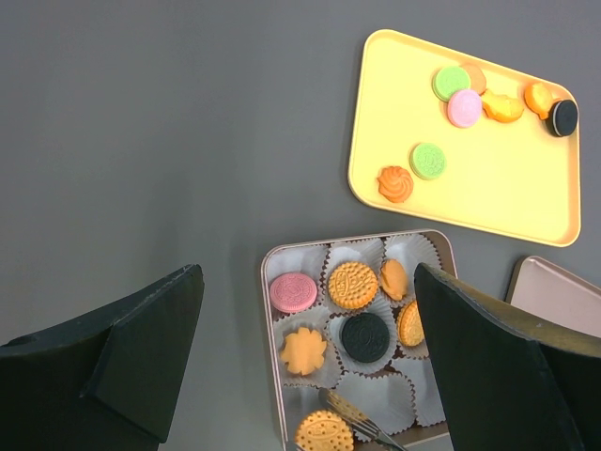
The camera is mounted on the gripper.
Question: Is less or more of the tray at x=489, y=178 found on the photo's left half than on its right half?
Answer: Less.

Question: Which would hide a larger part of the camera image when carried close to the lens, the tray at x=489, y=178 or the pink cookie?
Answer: The tray.

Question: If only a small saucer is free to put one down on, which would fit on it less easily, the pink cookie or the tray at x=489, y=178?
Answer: The tray.

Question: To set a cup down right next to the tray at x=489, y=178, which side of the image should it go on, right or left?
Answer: Right.

